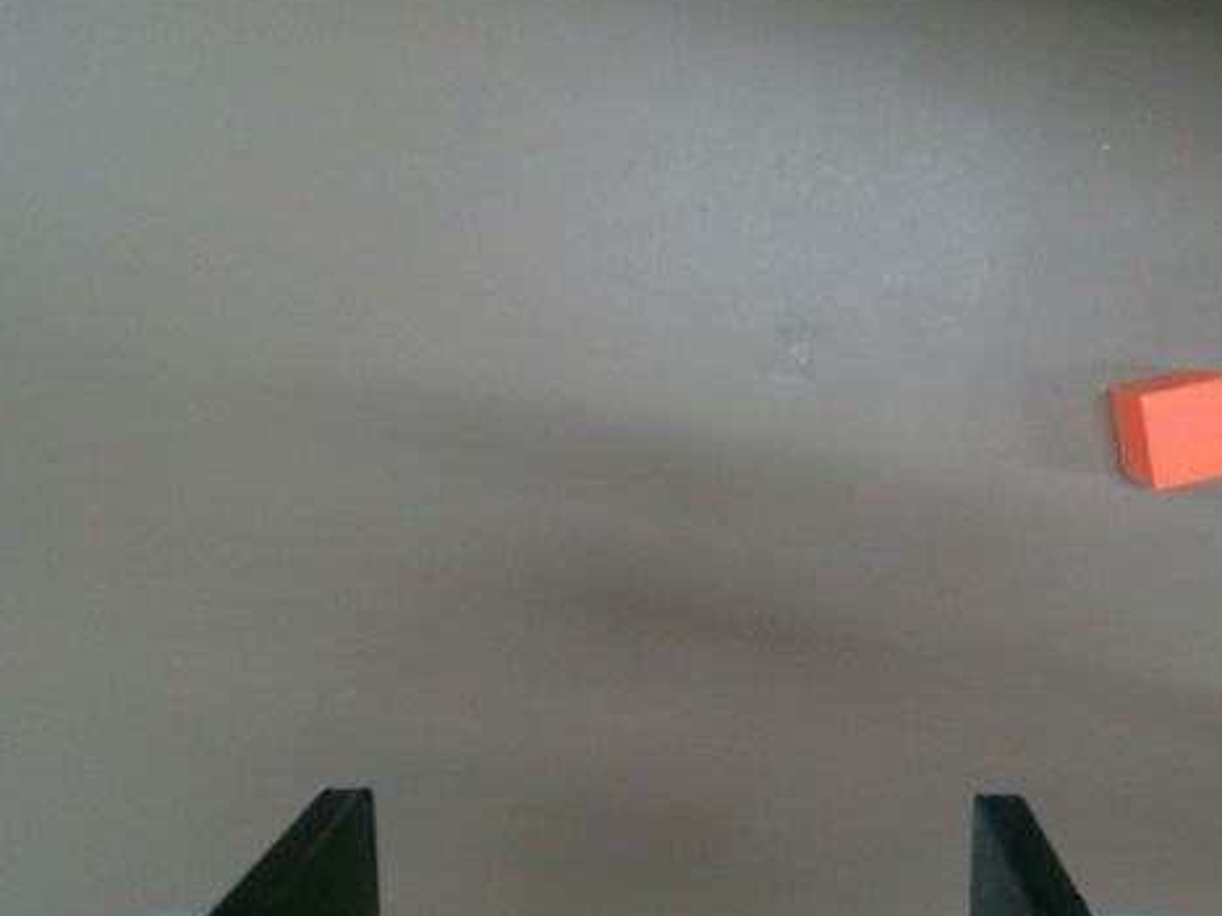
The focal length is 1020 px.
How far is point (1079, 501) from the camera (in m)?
0.548
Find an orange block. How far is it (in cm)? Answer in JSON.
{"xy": [1184, 433], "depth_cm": 49.2}
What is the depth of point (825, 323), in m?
0.540
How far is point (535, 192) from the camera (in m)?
0.536
